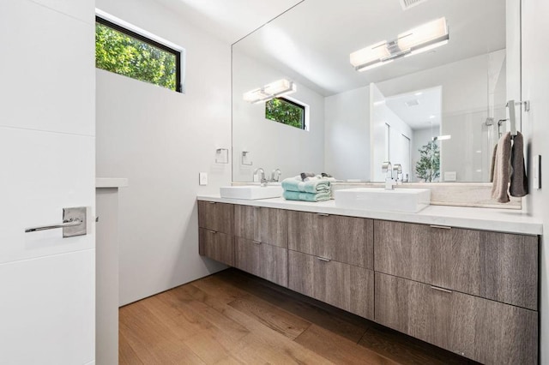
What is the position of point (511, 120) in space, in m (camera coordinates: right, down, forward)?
(1.08, -0.28, 1.08)

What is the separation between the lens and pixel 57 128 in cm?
78

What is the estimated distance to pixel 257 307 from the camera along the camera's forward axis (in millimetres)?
1863

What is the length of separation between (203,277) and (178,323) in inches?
30.5

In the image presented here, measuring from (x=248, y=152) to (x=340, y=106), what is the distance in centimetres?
113

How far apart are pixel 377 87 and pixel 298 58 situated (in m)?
0.89

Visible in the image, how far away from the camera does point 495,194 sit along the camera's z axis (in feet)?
3.79

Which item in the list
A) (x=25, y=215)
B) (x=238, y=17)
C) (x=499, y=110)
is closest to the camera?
(x=25, y=215)

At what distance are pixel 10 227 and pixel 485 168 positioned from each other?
2168 mm

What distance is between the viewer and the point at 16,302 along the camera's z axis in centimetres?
71

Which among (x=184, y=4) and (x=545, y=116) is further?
(x=184, y=4)

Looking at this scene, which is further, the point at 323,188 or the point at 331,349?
the point at 323,188

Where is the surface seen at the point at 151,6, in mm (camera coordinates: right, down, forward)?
(-1048, -1500, 2016)

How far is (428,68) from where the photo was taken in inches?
63.1

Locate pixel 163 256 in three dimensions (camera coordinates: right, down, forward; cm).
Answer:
(-99, 66, 211)

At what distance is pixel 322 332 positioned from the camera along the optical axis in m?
1.55

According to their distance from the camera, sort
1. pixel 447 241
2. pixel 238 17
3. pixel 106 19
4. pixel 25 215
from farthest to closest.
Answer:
pixel 238 17 → pixel 106 19 → pixel 447 241 → pixel 25 215

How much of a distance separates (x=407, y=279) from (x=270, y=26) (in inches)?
97.3

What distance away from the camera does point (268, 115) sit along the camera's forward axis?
260 cm

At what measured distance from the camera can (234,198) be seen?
2.07 meters

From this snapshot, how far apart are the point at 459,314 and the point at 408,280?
0.22 m

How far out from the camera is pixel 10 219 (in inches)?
27.6

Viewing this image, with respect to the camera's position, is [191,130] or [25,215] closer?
[25,215]
